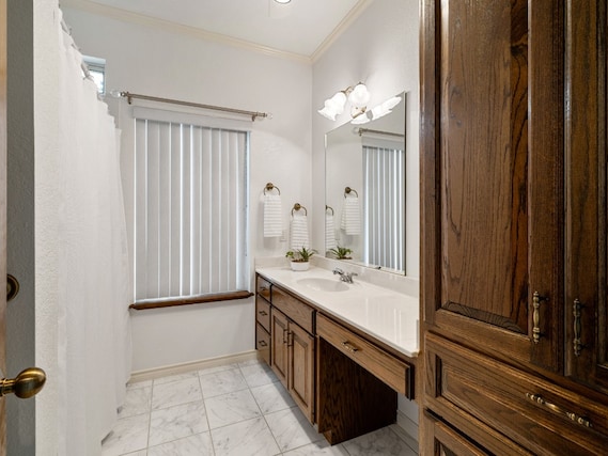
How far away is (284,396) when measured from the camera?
6.63 feet

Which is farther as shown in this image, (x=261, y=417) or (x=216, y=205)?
(x=216, y=205)

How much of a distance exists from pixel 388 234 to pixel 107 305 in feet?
5.41

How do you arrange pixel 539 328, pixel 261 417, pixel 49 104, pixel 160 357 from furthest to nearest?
pixel 160 357
pixel 261 417
pixel 49 104
pixel 539 328

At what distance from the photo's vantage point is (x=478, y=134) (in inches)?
28.9

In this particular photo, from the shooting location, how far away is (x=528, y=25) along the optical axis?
0.62 metres

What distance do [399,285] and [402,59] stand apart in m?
1.31

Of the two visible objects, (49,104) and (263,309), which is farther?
(263,309)

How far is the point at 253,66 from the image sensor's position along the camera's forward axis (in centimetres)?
250

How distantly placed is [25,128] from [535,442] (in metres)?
1.30

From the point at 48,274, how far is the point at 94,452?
1.14 metres

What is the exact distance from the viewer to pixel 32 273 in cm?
66

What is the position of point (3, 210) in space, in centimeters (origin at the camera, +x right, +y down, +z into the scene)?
(-53, -3, 52)

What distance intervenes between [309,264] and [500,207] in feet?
6.29

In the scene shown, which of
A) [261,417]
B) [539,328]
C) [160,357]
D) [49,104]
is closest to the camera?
[539,328]

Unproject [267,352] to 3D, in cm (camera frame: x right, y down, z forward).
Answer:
(-27, 94, 223)

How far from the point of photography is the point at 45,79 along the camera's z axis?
71 centimetres

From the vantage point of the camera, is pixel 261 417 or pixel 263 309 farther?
pixel 263 309

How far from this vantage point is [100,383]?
1469 millimetres

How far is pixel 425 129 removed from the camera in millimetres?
881

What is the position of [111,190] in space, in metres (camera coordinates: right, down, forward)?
(-1.15, -0.22, 1.76)

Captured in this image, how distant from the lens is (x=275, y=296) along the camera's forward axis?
2092 mm

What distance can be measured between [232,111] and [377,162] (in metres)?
1.24
